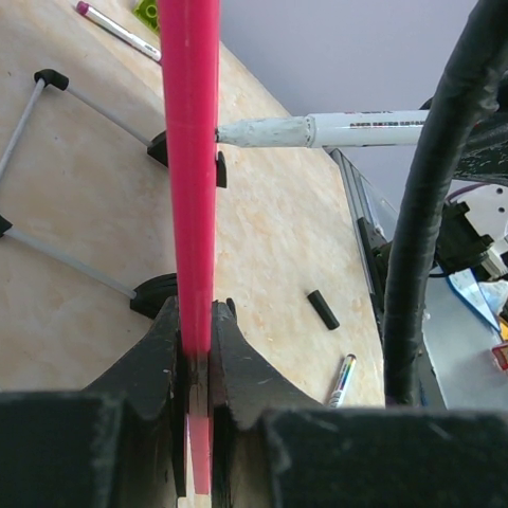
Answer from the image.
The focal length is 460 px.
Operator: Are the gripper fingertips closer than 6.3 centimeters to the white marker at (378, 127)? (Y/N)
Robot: N
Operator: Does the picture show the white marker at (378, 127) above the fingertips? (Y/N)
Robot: Y
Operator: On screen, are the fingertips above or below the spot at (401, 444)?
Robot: above
